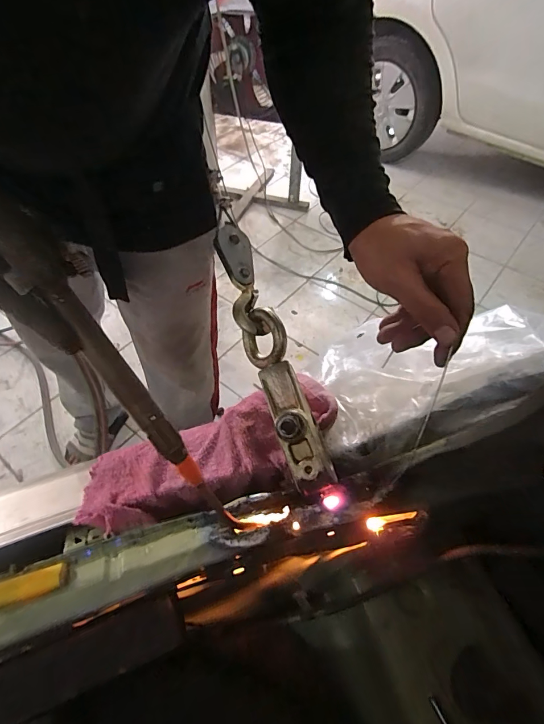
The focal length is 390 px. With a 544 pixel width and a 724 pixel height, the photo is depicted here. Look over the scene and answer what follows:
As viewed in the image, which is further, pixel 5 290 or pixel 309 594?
pixel 309 594

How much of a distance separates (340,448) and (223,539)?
159 mm

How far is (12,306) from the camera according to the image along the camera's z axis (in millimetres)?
326

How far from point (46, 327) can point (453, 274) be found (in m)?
0.337

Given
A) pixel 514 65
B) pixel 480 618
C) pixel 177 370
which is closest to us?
pixel 480 618

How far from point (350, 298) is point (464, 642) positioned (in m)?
1.281

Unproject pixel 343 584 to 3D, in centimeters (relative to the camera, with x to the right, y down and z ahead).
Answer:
(9.8, 30.3, 53.1)

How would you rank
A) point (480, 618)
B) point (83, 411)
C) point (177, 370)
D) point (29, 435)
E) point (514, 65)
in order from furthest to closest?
point (514, 65), point (29, 435), point (83, 411), point (177, 370), point (480, 618)

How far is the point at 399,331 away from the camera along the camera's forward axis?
0.350m

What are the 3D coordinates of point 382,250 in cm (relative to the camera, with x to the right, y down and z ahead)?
(9.0, -9.1, 31.7)

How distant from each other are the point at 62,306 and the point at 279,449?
27.2cm

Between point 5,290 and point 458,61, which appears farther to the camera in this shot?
point 458,61

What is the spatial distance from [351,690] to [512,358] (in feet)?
1.540

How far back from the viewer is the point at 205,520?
0.391 metres

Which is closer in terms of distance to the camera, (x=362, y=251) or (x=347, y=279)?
(x=362, y=251)

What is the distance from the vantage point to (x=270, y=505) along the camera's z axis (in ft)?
1.306

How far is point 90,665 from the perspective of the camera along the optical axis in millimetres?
367

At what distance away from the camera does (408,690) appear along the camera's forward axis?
46.1 centimetres

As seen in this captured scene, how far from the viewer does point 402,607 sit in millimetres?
505

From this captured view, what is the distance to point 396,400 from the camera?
480 mm

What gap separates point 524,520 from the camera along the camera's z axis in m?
0.528

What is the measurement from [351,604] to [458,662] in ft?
0.437

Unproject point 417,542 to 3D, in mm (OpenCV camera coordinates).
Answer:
(202, 250, 541)
